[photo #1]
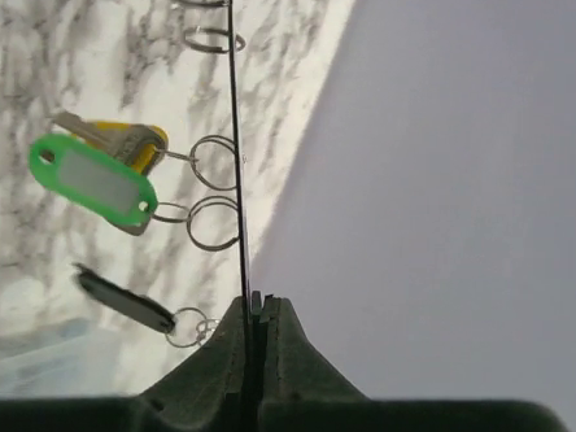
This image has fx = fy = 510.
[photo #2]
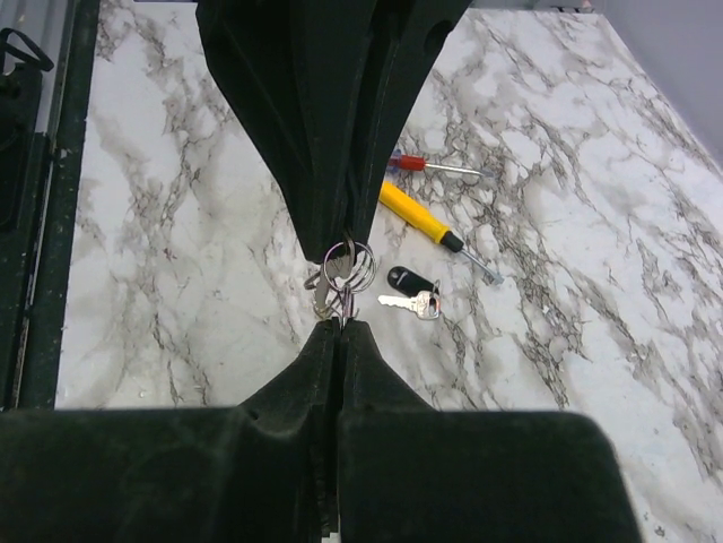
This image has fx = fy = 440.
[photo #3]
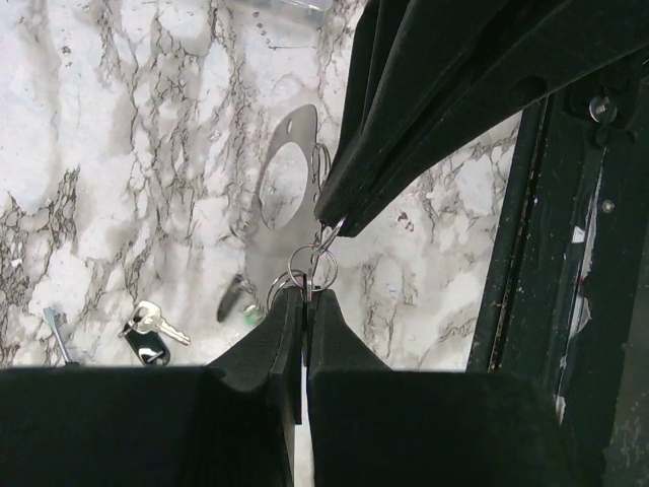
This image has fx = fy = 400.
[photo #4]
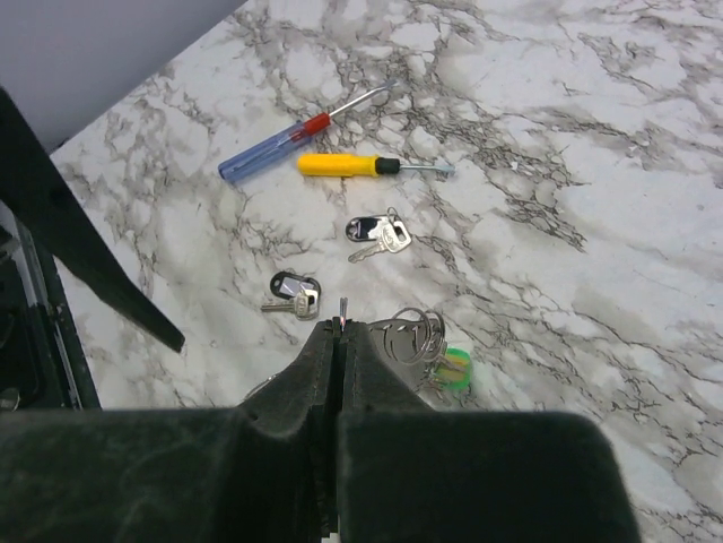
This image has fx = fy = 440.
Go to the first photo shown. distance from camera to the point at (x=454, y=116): 617mm
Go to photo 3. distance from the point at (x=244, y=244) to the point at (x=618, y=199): 369mm
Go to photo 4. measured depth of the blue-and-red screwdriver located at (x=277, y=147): 429mm
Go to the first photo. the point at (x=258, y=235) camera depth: 694mm
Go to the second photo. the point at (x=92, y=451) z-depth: 31mm
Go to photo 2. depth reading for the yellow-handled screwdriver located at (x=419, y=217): 414mm
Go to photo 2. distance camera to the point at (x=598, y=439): 32mm
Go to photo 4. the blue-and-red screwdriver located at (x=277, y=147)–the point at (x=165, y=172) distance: 150mm
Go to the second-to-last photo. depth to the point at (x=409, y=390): 33mm
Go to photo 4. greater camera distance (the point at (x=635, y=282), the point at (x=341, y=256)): the point at (x=341, y=256)
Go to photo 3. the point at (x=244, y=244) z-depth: 347mm
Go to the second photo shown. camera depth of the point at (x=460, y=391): 354mm
